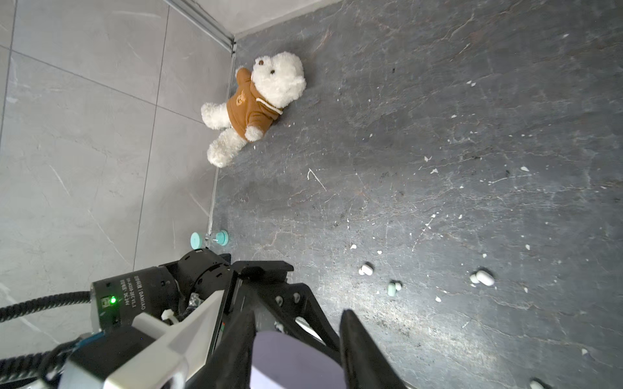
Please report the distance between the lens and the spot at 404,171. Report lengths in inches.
16.0 in
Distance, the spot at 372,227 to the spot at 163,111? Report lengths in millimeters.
646 mm
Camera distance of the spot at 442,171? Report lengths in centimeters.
37.3 cm
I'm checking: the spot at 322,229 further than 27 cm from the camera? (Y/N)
Y
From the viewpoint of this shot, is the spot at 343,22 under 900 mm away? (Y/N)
Y
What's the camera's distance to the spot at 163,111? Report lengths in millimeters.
636 mm
